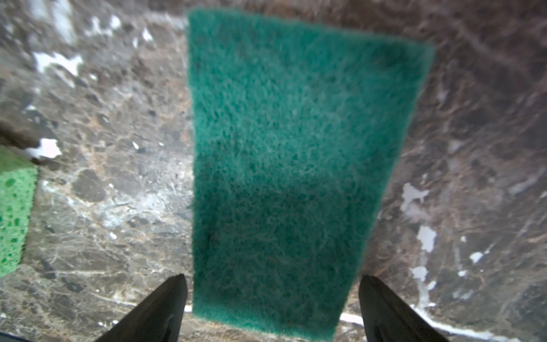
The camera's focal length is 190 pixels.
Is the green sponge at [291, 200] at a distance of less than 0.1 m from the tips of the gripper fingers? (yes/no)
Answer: Yes
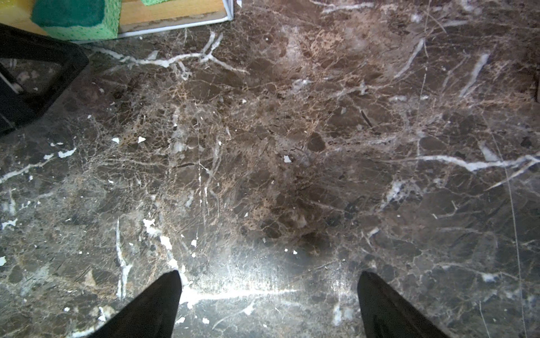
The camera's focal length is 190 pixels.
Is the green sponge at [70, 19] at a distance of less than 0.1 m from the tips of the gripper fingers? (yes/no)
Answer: No
